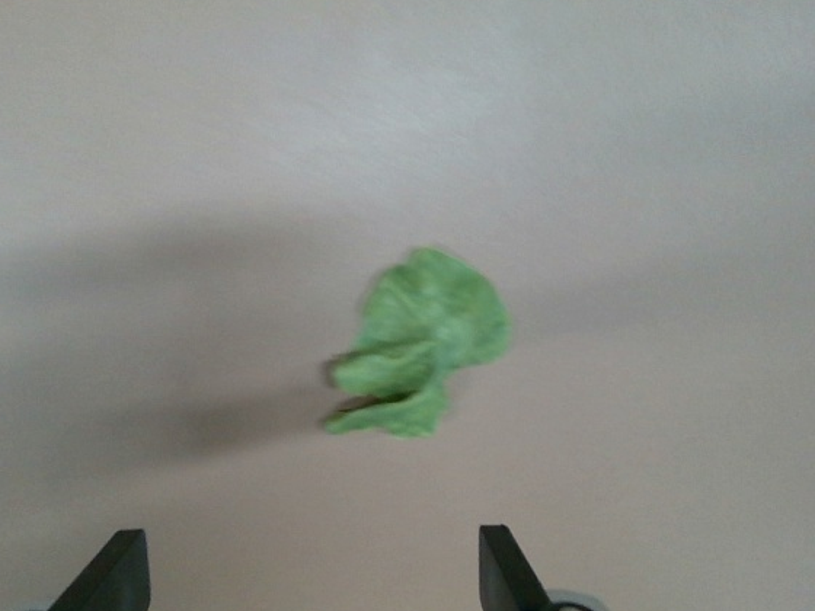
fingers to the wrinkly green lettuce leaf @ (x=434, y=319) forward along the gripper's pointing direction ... 162mm
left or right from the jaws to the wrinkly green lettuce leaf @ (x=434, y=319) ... Right
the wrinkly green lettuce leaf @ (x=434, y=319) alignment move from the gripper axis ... Right 58mm / up 47mm
